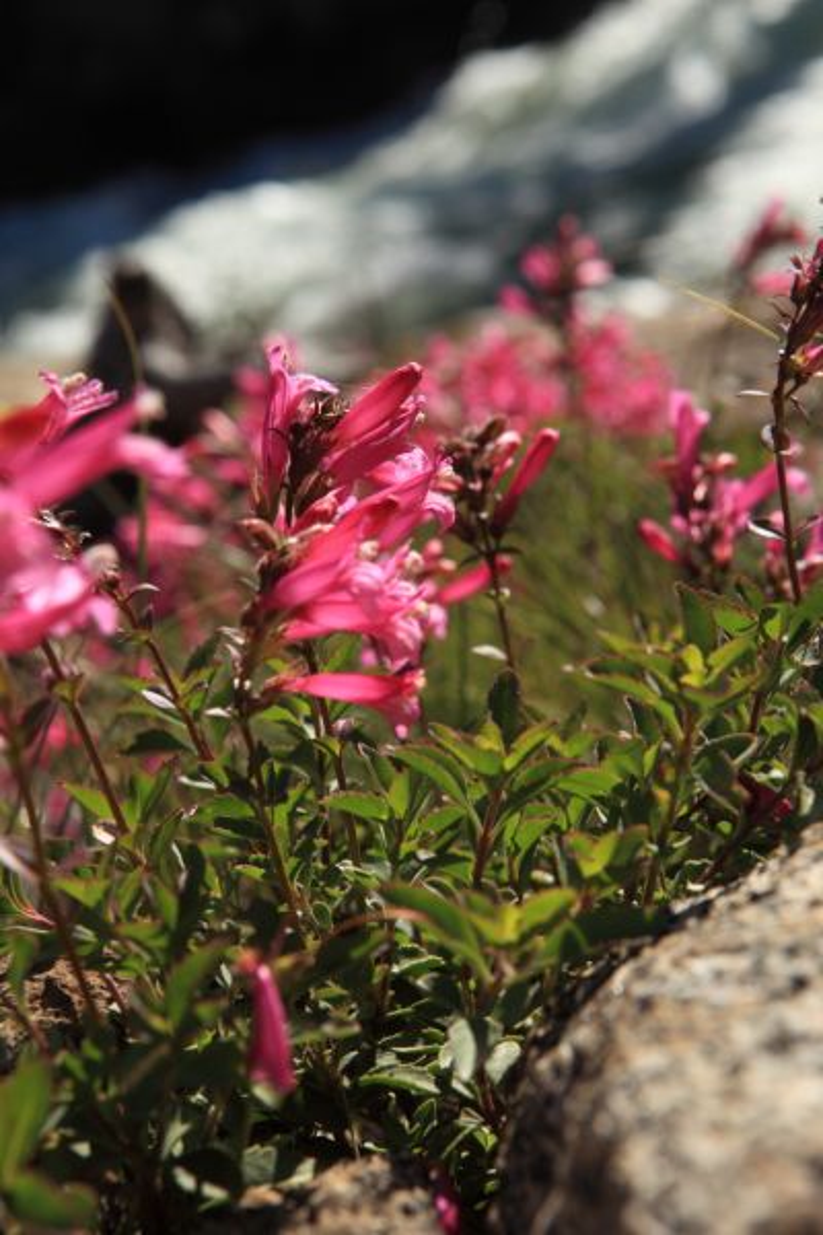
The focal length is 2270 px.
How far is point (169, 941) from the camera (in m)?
0.469
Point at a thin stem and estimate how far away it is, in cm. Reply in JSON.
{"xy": [784, 478], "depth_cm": 55.5}
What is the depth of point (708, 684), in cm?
48.3
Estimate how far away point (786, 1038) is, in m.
0.411
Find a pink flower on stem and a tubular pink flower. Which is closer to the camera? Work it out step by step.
Pink flower on stem: at (706, 497), depth ≈ 67.6 cm
Tubular pink flower: at (282, 414), depth ≈ 51.8 cm
Comparison: 51.8 < 67.6
Closer: tubular pink flower
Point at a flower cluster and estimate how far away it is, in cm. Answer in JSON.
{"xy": [346, 536], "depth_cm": 47.5}
